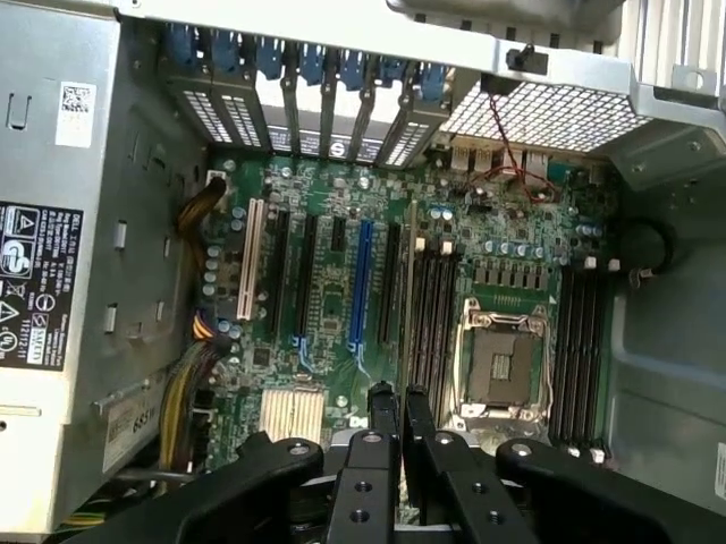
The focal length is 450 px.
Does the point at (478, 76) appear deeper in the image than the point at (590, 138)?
no
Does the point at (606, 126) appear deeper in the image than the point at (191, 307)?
no
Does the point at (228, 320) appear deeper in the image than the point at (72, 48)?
yes
